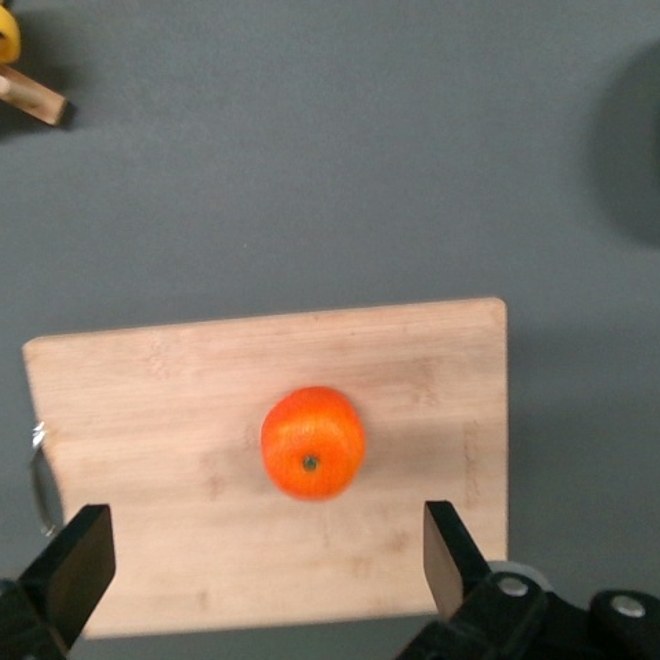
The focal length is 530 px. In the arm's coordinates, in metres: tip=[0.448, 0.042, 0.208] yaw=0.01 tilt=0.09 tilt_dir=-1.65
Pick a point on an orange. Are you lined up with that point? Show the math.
Orange: pixel (314, 432)
Going straight down, the gripper lands at: (291, 372)
Error right in the picture ≈ 0.015 m
Error up in the picture ≈ -0.025 m
Picture right, in the arm's axes = (cos(yaw), sin(yaw)) = (cos(0.01), sin(0.01)) = (1.000, 0.010)
Picture up, in the arm's axes = (-sin(yaw), cos(yaw)) = (-0.010, 1.000)
Move = error right * picture right + error up * picture up = 0.015 * (1.000, 0.010) + (-0.025) * (-0.010, 1.000) = (0.015, -0.025) m
Goal = tip + move = (0.448, 0.042) + (0.015, -0.025) = (0.463, 0.017) m
Distance to move = sqrt(0.015^2 + (-0.025)^2) = 0.029 m
Lined up (within 0.02 m)? 0.029 >= 0.02, so no
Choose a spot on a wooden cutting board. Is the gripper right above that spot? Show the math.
Wooden cutting board: pixel (151, 413)
Going straight down, the gripper lands at: (291, 372)
Error right in the picture ≈ -0.098 m
Error up in the picture ≈ -0.029 m
Picture right, in the arm's axes = (cos(yaw), sin(yaw)) = (cos(0.01), sin(0.01)) = (1.000, 0.010)
Picture up, in the arm's axes = (-sin(yaw), cos(yaw)) = (-0.010, 1.000)
Move = error right * picture right + error up * picture up = -0.098 * (1.000, 0.010) + (-0.029) * (-0.010, 1.000) = (-0.098, -0.030) m
Goal = tip + move = (0.448, 0.042) + (-0.098, -0.030) = (0.350, 0.012) m
Distance to move = sqrt((-0.098)^2 + (-0.030)^2) = 0.102 m
Lined up (within 0.02 m)? 0.102 >= 0.02, so no
